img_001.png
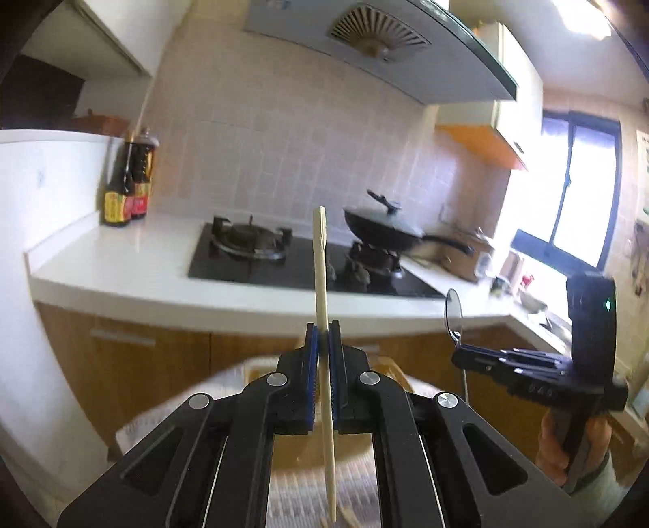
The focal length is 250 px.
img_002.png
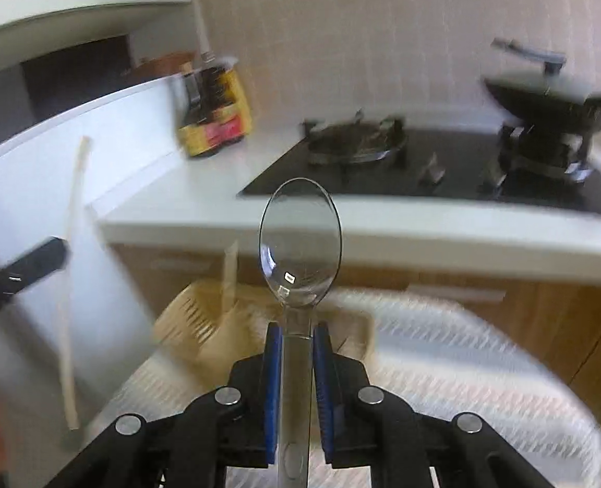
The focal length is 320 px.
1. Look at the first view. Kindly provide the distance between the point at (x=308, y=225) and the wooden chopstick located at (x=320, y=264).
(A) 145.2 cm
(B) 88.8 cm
B
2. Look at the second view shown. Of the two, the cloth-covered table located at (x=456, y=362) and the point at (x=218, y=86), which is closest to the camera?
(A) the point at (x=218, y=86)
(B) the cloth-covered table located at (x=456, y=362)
B
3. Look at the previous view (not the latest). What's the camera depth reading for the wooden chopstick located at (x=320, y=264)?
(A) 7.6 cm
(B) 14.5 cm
B
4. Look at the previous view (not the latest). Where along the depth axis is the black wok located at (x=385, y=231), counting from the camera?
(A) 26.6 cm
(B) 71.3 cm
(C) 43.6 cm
B
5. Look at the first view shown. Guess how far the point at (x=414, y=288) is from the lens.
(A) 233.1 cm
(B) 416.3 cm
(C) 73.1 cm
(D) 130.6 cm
C
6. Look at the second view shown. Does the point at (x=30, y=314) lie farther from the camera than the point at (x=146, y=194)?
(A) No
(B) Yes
A
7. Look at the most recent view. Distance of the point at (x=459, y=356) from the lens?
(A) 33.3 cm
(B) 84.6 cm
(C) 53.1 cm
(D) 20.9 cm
A
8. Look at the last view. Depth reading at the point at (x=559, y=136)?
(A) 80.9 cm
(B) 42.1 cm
B
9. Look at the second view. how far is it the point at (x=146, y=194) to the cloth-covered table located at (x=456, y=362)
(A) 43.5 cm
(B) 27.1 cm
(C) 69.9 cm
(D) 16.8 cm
C
